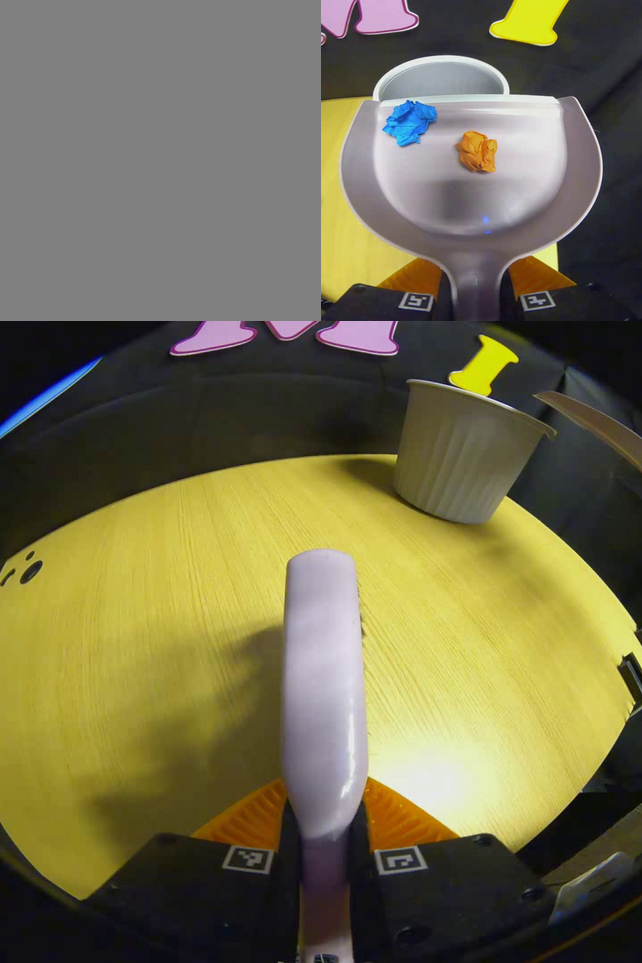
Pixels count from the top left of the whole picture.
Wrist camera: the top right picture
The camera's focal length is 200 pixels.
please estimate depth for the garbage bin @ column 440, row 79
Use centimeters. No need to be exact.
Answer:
38 centimeters
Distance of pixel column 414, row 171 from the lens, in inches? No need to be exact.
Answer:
7 inches
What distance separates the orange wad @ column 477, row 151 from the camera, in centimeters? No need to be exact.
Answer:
16 centimeters
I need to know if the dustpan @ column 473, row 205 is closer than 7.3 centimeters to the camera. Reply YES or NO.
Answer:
NO
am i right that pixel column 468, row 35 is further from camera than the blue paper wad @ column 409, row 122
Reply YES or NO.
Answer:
YES
